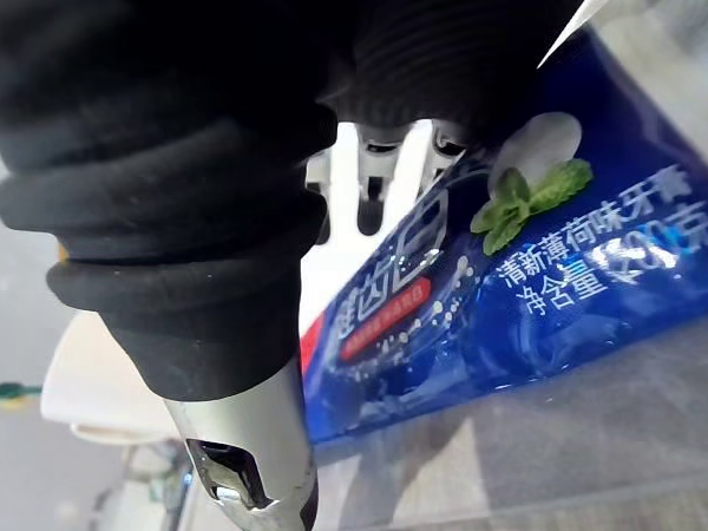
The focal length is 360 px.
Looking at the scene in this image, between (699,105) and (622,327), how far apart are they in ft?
0.15

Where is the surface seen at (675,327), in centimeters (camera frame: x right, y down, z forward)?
(7.0, 1.4, 7.9)

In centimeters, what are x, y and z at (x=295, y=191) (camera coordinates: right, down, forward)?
(-1.0, -1.3, 6.4)

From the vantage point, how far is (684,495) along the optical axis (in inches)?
3.00

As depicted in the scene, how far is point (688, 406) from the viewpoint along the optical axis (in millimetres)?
78

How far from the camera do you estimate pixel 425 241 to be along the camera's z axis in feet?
0.37

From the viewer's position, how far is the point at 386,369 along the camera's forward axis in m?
0.12

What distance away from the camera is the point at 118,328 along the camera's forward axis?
0.06 m

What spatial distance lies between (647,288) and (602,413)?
3.6cm

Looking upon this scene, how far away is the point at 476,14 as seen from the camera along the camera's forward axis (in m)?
0.07

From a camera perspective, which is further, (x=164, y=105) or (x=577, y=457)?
(x=577, y=457)

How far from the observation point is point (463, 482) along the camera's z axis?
11.5 centimetres

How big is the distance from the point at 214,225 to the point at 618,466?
0.352 feet

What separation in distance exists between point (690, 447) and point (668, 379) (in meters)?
0.01

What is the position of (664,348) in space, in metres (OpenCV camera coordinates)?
(0.070, 0.019, 0.081)

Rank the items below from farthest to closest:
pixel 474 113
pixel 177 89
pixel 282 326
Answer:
pixel 474 113 > pixel 282 326 > pixel 177 89

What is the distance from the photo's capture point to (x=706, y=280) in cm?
7.4

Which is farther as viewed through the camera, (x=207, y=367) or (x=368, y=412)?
(x=368, y=412)

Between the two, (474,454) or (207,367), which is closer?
(207,367)

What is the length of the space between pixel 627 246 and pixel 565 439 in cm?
5.5

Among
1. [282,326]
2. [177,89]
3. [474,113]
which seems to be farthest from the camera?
[474,113]

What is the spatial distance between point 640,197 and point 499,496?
90 millimetres

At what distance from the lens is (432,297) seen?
0.355 ft
